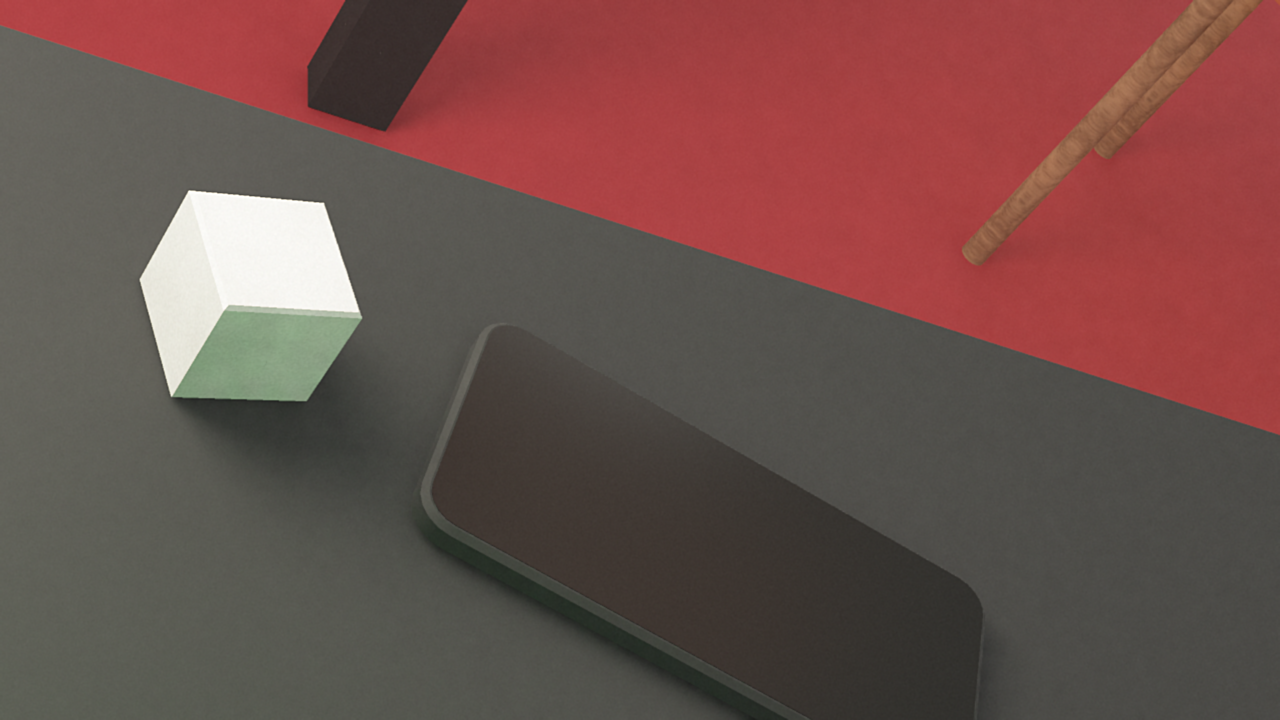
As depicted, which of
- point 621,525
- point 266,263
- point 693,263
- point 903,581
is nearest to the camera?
point 266,263

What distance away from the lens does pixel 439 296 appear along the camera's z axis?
1.716 feet

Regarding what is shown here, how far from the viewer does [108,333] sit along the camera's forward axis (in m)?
0.461

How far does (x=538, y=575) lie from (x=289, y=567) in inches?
2.26

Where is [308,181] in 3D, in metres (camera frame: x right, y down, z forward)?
(-0.083, -0.044, 0.524)

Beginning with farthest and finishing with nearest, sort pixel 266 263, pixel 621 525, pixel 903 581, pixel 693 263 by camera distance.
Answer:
pixel 693 263 > pixel 903 581 > pixel 621 525 > pixel 266 263

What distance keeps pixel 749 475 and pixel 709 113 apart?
1.646 m

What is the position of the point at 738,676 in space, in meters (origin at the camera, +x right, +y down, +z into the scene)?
(0.023, 0.073, 0.483)

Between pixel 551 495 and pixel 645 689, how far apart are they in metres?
0.050

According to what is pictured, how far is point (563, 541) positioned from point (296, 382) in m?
0.070

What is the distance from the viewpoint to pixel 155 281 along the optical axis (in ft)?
1.534

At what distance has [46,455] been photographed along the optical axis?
1.421ft

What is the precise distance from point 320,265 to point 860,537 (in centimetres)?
16.1

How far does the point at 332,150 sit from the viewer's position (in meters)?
0.536

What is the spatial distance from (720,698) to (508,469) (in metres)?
0.072

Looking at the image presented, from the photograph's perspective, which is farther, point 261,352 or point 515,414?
point 515,414

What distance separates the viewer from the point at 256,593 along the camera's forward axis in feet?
1.439

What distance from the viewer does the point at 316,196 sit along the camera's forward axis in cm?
52.3

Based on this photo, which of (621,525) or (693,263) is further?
(693,263)

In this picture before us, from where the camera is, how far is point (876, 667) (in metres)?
0.509

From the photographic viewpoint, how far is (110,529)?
1.410ft

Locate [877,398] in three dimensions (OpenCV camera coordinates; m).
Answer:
(0.066, 0.011, 0.589)

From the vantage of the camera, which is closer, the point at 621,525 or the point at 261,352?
the point at 261,352
